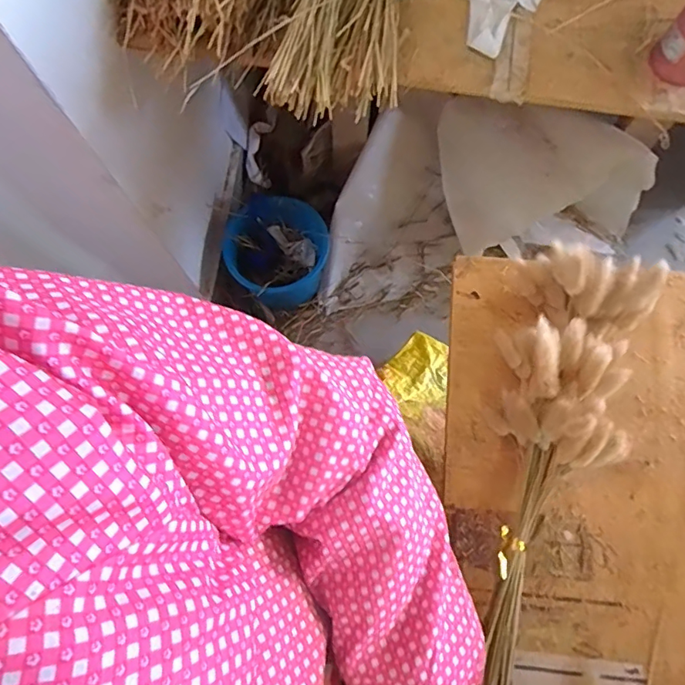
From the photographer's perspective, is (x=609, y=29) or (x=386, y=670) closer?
(x=386, y=670)

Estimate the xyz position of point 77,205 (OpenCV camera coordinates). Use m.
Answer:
(-0.336, -0.174, 0.631)

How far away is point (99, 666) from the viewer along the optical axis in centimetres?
14.0

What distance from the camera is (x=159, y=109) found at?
0.571 meters

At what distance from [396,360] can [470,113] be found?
488 millimetres

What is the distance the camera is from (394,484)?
0.294m

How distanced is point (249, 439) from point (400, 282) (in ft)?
2.785

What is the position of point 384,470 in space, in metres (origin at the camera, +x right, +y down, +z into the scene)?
(0.024, 0.074, 0.286)

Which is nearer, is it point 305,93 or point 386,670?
point 386,670

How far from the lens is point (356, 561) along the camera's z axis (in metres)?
0.291

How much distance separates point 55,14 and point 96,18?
0.151 feet

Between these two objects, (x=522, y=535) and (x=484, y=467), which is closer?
(x=522, y=535)

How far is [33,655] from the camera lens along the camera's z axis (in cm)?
12.8

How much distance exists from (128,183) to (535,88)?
481mm

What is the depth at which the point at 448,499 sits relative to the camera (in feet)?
1.391

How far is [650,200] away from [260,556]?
1.080 metres

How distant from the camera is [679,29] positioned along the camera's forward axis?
1.611ft

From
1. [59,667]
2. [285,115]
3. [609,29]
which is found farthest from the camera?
[285,115]

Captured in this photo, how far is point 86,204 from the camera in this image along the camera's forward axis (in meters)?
0.628

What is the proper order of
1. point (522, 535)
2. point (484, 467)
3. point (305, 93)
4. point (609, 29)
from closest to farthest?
point (522, 535) < point (484, 467) < point (305, 93) < point (609, 29)

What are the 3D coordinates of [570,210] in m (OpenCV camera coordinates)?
(0.480, -0.279, 1.047)

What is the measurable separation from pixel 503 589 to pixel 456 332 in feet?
0.703

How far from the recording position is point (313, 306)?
3.323 ft
